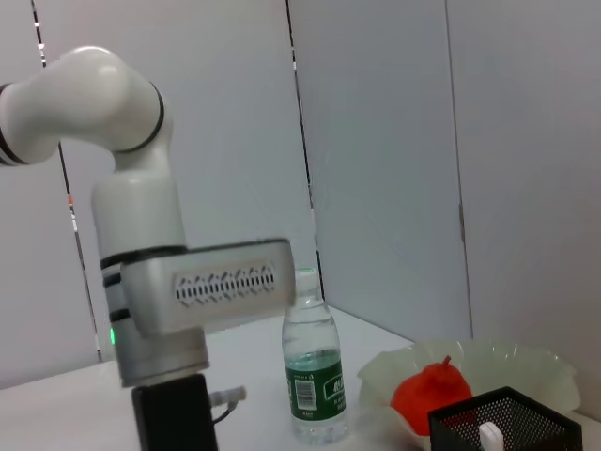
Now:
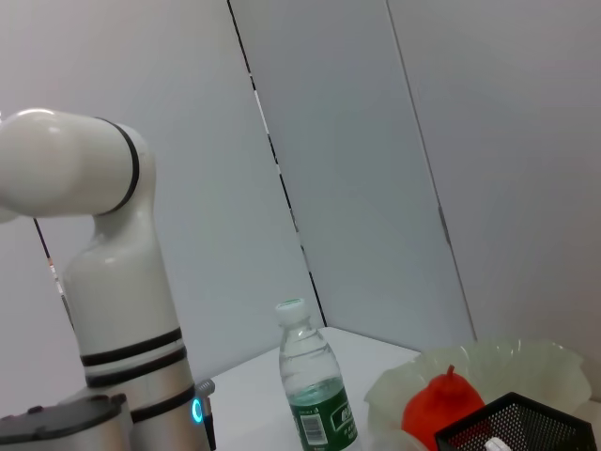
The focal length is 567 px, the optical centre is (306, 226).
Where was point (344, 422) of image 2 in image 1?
[335, 392]
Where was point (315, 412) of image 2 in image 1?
[310, 378]
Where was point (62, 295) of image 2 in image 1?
[75, 231]
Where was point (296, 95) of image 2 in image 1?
[335, 72]
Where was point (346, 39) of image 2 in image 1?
[397, 24]
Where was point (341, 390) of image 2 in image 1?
[337, 362]
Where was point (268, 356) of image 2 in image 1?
[264, 323]
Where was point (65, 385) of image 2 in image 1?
[66, 317]
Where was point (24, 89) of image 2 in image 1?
[71, 23]
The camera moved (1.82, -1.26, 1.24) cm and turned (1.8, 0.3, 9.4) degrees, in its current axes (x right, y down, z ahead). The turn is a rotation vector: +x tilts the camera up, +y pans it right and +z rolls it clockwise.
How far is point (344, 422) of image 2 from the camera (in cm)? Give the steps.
Same point in image 1: (335, 392)
Lens distortion: small
Without the rotation = (335, 392) rotated by (-1.8, -0.3, -9.4) degrees = (361, 405)
Shift in x = 361 - 344 = 17 px
Pixels from centre = 361 - 306 = 55 px
Depth = (focal length × move right - pixels from centre × move ahead) / shift = (567 × 1.82 - 55 × 1.24) / 17 = (1031.94 - 68.2) / 17 = 963.74 / 17 = 56.7 cm
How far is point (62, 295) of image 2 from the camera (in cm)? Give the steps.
Same point in image 1: (75, 231)
Lens distortion: small
Without the rotation = (75, 231) rotated by (-1.8, -0.3, -9.4) degrees = (77, 287)
Shift in x = 77 - 62 = 15 px
Pixels from centre = 77 - 306 = -229 px
Depth = (focal length × move right - pixels from centre × move ahead) / shift = (567 × 1.82 - (-229) × 1.24) / 15 = (1031.94 - (-283.96)) / 15 = 1315.9 / 15 = 87.7 cm
